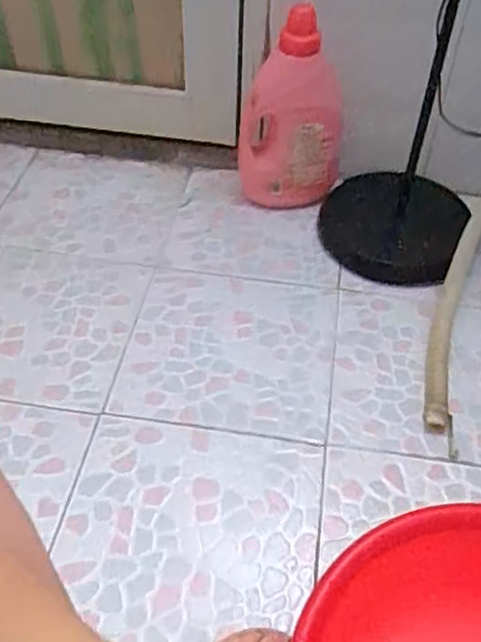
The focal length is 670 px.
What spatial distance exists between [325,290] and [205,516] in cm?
41.5

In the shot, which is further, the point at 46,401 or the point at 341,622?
the point at 46,401

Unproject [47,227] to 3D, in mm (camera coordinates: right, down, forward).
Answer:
(-309, -149, 1097)

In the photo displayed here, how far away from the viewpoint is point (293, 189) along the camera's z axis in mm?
1123

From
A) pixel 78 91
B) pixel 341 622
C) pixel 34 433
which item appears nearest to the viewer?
pixel 341 622

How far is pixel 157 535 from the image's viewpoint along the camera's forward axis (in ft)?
2.501

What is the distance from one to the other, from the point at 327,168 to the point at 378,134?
96 millimetres

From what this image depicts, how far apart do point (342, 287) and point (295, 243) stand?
0.376ft

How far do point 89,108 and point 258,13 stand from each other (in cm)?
32.7

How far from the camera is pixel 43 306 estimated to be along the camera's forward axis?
100.2 cm

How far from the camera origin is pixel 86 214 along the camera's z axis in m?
1.135

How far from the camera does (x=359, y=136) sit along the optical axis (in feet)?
3.490

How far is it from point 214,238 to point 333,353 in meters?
0.292

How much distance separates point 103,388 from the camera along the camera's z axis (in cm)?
90.0

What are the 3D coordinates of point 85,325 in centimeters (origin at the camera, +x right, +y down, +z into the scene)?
(-22.5, 0.7, 98.5)

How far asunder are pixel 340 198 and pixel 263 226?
0.139m

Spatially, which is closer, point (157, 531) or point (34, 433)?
point (157, 531)

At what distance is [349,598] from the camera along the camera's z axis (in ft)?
1.980

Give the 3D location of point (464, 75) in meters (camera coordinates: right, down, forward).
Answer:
(0.335, -0.366, 1.002)

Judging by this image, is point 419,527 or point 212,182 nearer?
point 419,527

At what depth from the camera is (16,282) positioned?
1030 millimetres

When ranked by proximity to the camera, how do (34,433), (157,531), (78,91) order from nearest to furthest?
(157,531) → (34,433) → (78,91)

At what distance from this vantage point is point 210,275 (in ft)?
3.468
